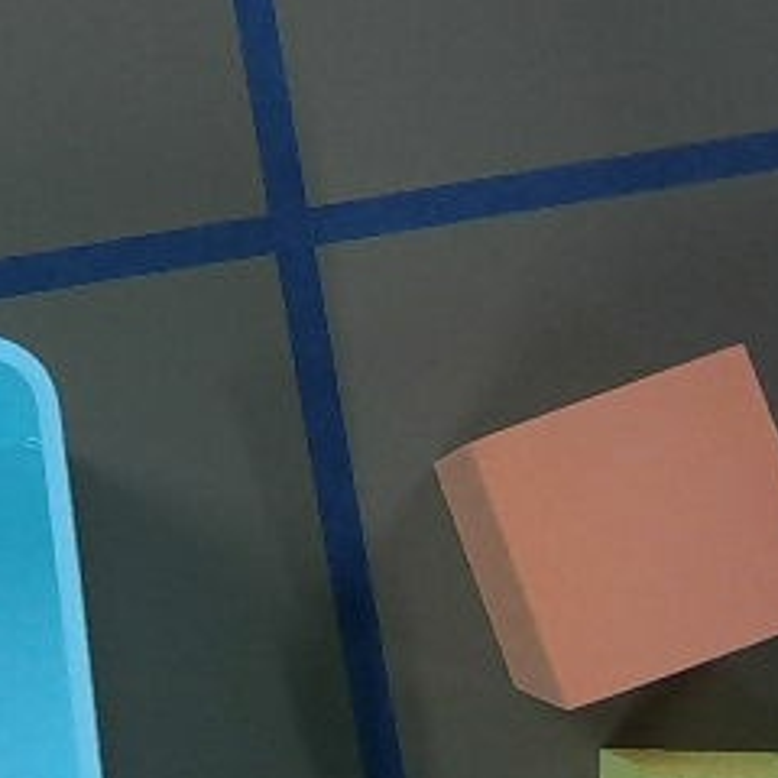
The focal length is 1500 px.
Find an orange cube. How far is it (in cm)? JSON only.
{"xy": [633, 523], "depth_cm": 32.1}
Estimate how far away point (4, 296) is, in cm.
38.3
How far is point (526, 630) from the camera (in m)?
0.334
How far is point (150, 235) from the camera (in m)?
0.383
